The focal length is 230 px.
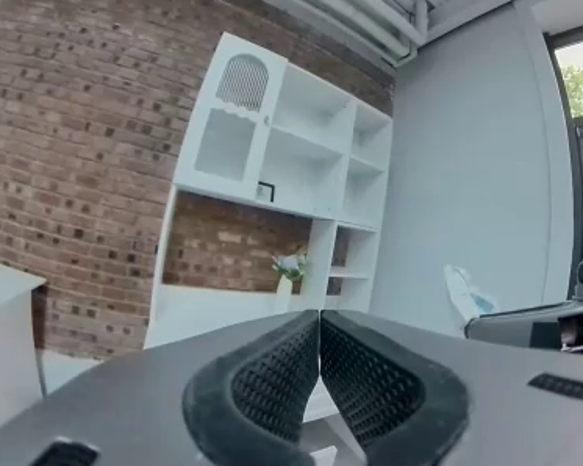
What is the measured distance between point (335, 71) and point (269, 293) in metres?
1.449

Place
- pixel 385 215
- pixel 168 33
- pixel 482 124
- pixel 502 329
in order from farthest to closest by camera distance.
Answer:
1. pixel 385 215
2. pixel 482 124
3. pixel 168 33
4. pixel 502 329

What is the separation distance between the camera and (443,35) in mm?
1132

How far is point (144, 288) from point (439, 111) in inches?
76.23

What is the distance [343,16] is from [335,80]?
435 millimetres

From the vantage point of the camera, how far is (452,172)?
114.7 centimetres

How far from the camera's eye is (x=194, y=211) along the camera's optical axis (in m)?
1.072

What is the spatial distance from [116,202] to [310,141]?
0.901m

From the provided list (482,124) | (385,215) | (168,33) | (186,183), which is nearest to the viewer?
(186,183)

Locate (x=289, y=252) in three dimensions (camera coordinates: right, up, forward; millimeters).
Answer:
(-9, -108, 1308)

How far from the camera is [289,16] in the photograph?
1138mm

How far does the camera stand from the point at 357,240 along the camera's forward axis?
1.310 m

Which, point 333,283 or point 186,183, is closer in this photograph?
point 186,183

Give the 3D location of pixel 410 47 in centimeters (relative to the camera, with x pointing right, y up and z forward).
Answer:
(80.4, 125.6, 118.6)

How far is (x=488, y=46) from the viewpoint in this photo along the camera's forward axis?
0.859 meters

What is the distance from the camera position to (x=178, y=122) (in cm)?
99.2

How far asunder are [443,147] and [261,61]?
3.765ft

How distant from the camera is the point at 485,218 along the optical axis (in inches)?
38.35

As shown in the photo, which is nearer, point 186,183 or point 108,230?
point 186,183

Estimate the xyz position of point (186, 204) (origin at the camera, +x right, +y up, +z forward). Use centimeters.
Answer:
(-48.5, 12.4, 105.1)

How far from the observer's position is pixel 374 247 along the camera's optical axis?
1.185 meters

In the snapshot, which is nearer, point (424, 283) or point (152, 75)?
point (152, 75)

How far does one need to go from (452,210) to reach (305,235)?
850 millimetres
